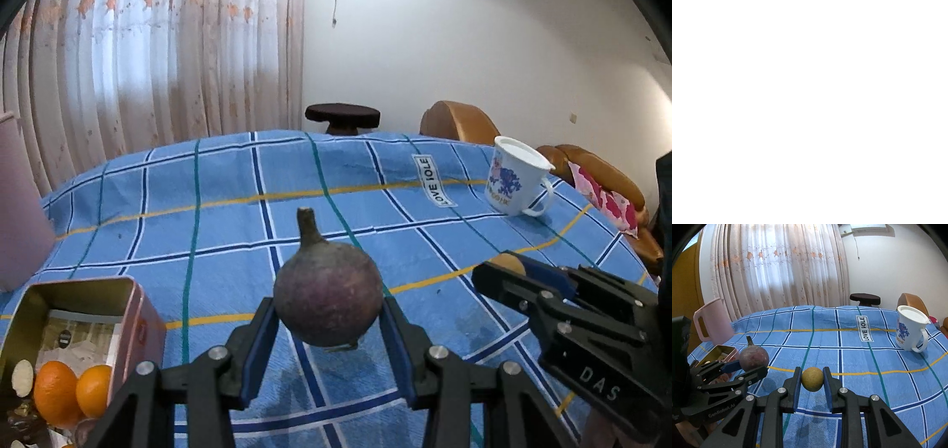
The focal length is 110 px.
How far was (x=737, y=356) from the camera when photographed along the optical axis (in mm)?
227

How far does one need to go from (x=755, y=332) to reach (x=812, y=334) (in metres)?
0.24

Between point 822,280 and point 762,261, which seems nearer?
point 762,261

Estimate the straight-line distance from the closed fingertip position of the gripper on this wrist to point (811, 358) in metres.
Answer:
0.10

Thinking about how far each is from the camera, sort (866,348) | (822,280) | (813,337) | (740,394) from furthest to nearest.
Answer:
1. (822,280)
2. (813,337)
3. (866,348)
4. (740,394)

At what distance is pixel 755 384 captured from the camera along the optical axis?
181mm

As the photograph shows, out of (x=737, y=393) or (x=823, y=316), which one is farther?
(x=823, y=316)

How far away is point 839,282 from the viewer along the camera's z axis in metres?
1.80

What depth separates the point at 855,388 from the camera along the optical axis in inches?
5.97

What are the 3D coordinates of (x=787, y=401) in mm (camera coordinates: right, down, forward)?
(-17, 44, 68)

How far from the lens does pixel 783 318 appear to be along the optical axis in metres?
0.37

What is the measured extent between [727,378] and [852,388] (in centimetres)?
27.4

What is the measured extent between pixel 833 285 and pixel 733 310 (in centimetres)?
169.0

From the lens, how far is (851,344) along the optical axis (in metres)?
0.25

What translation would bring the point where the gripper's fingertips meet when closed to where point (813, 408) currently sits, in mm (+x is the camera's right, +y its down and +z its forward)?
(2, 61, 7)

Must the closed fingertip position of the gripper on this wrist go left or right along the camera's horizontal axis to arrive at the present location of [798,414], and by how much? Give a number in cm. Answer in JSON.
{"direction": "left", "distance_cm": 2.0}

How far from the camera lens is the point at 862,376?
16.7cm

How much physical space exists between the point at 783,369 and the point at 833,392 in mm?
156

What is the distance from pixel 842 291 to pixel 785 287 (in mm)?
1309

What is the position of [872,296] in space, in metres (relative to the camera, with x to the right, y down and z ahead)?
(1.149, -0.866, 1.606)

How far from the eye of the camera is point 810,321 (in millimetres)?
335

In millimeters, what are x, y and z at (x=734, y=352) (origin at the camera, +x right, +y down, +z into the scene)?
(-196, 25, 218)

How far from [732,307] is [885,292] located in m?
2.57

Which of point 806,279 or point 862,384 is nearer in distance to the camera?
point 862,384

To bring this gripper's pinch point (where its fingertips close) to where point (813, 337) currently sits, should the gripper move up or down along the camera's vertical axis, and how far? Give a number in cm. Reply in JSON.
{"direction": "up", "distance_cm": 5.3}

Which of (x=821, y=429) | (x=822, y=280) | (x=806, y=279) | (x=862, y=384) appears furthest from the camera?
(x=822, y=280)

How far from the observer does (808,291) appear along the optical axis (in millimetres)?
1385
